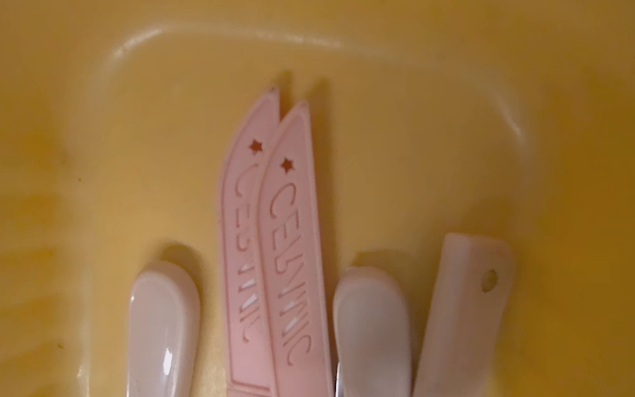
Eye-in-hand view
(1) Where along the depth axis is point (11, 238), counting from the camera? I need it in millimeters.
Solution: 126 millimeters
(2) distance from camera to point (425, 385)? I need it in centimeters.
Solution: 12.1 centimeters
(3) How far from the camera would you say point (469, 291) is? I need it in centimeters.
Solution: 11.7 centimeters
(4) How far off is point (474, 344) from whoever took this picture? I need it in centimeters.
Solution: 11.9 centimeters
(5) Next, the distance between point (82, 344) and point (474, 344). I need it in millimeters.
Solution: 131 millimeters
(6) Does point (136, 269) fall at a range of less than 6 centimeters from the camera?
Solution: no
